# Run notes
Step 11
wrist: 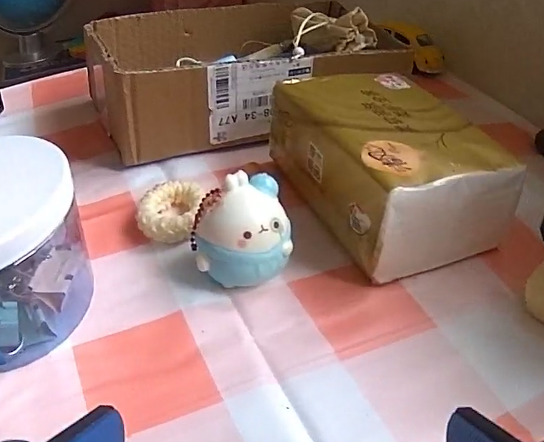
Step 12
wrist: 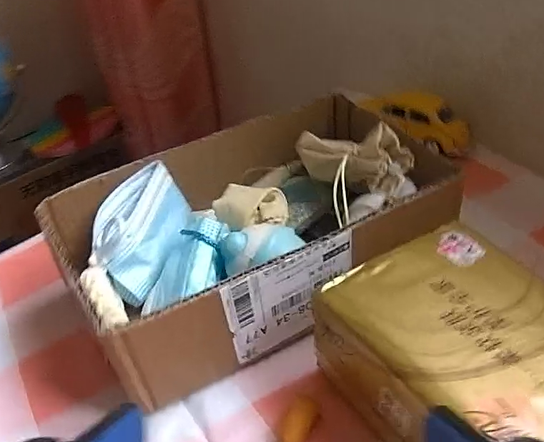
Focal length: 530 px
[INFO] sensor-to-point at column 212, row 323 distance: 0.248 meters
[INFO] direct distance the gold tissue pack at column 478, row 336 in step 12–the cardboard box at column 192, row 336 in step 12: 0.129 meters
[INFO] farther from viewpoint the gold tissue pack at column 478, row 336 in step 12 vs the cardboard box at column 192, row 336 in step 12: The cardboard box
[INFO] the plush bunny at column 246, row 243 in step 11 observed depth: 0.240 meters
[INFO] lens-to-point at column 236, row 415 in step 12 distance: 0.257 meters
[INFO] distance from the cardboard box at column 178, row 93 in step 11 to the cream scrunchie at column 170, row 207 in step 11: 0.076 meters
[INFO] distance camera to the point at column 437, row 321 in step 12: 0.214 meters
